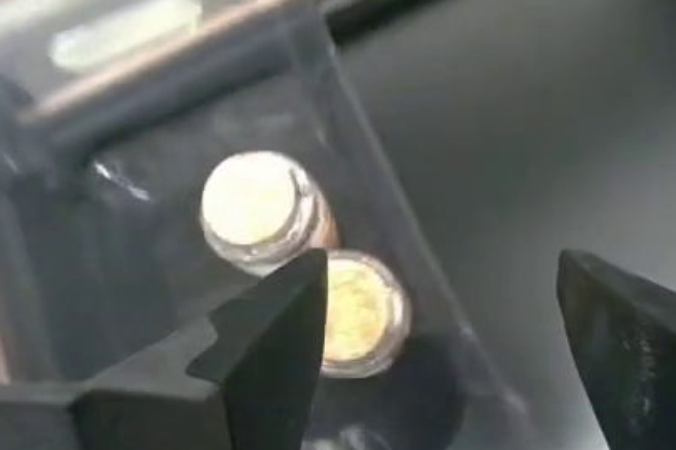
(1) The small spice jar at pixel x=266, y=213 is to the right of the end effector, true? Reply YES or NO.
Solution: NO
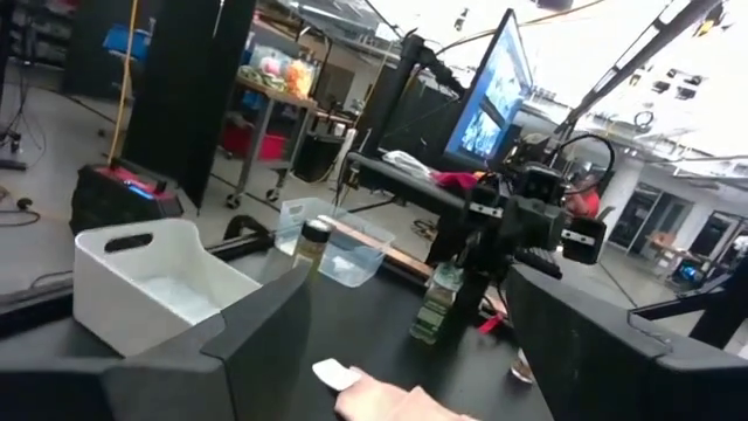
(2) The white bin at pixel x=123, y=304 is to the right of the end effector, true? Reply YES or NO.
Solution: NO
